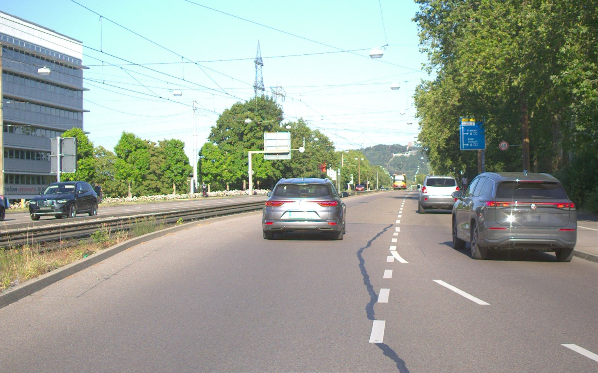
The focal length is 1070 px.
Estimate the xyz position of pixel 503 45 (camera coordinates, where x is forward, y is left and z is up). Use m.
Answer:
(52.15, -10.10, 6.69)

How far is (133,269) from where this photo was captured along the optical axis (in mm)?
16693

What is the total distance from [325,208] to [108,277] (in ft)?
27.9

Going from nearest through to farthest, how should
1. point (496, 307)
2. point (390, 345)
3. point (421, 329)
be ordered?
point (390, 345)
point (421, 329)
point (496, 307)

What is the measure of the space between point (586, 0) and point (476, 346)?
26.5 metres

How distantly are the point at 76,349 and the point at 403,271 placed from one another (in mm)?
8592

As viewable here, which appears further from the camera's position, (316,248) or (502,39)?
(502,39)

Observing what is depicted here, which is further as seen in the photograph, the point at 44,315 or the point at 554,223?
the point at 554,223

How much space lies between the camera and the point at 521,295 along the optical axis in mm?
13789

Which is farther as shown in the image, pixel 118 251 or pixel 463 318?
pixel 118 251

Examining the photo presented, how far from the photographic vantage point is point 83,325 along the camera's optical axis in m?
10.5

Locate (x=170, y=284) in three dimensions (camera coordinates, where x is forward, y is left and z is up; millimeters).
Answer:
(14535, 1722, -1380)

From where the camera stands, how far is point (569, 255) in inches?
748

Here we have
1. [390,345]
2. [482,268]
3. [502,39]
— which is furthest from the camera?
[502,39]

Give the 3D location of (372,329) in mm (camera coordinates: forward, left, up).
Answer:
(10557, -741, -1443)

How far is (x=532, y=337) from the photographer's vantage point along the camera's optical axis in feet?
33.4

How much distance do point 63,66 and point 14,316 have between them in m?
45.2

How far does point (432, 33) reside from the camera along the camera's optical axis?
61.6m

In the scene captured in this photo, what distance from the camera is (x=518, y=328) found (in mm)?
10879

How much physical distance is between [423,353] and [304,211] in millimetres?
14186

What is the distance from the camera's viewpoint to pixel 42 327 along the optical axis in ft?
34.2

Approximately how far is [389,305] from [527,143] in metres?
66.8

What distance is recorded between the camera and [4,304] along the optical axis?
11367mm
